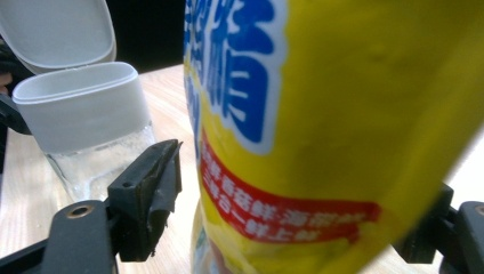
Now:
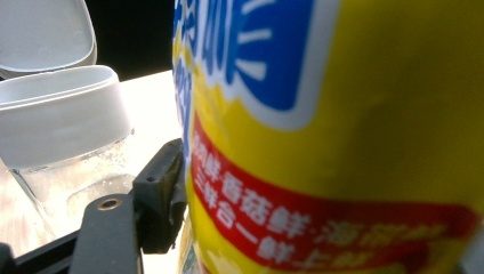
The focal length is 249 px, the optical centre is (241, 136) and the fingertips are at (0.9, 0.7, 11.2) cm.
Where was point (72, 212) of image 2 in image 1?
[94, 196]
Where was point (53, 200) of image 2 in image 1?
[80, 183]
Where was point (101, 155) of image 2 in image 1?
[123, 144]
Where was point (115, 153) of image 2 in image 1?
[135, 142]
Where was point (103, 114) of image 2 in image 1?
[125, 107]
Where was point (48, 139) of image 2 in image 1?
[76, 129]
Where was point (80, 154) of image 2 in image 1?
[105, 142]
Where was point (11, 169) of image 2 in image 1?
[46, 154]
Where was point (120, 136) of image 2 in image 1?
[139, 127]
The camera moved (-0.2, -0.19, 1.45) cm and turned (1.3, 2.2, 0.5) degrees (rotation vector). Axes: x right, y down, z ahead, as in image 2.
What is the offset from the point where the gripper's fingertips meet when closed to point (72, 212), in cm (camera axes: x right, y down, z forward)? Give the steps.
Same point in image 1: (94, 196)
Lens distortion: small
Without the rotation = (94, 196) rotated by (-1.3, -2.2, -0.5) degrees = (80, 205)
Disparity in x = 80 − 72 = 8 px, too small to triangulate
Estimated depth ≈ 16.7 cm
Right of the camera ≈ -11.5 cm
Down from the camera ≈ 5.2 cm
From the fingertips = (right, down, depth) − fingertips = (-11.5, 5.2, 16.7) − (0.9, 0.7, 11.2) = (-12.4, 4.5, 5.5) cm
Is that point where the fingertips would close? no
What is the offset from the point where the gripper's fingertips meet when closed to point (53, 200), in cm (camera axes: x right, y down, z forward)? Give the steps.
Same point in image 1: (80, 183)
Lens distortion: small
Without the rotation = (80, 183) rotated by (-1.3, -2.2, -0.5) degrees = (66, 192)
Disparity in x = 66 − 53 = 13 px
Pixels from centre = 66 − 241 = -175 px
Depth = (focal length × move right − pixels from centre × move ahead) ÷ disparity = (249 × (-0.2) − (-175) × 1.45) ÷ 13 = (-49.8 − (-253.75)) ÷ 13 = 203.95 ÷ 13 = 15.7 cm
Right of the camera ≈ -12.0 cm
Down from the camera ≈ 4.1 cm
From the fingertips = (right, down, depth) − fingertips = (-12.0, 4.1, 15.7) − (0.9, 0.7, 11.2) = (-12.9, 3.4, 4.5) cm
Is that point where the fingertips would close? no
